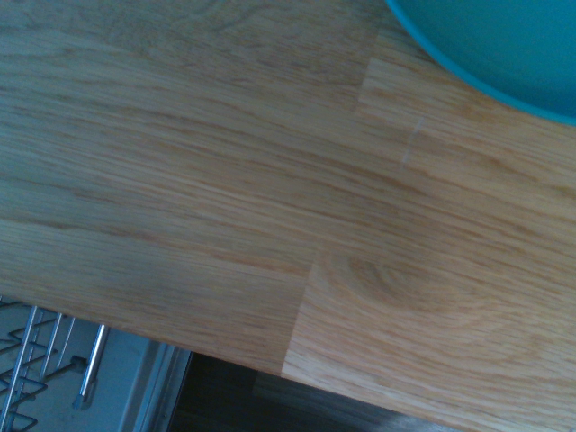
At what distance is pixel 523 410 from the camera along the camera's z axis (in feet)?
0.560

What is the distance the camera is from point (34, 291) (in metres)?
0.166
